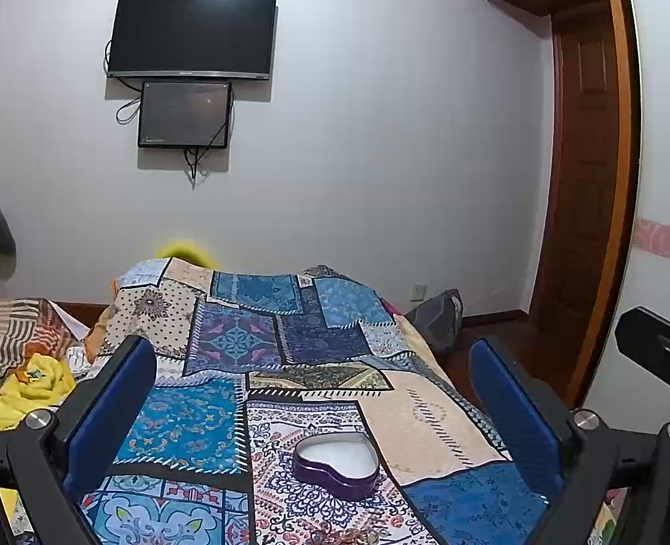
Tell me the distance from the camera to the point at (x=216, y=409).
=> 0.52 m
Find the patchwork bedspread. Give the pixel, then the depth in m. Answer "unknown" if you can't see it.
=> (x=201, y=426), 0.48 m
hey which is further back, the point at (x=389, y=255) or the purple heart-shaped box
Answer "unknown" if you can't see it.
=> the point at (x=389, y=255)
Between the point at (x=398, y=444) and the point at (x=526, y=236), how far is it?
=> 2.11 m
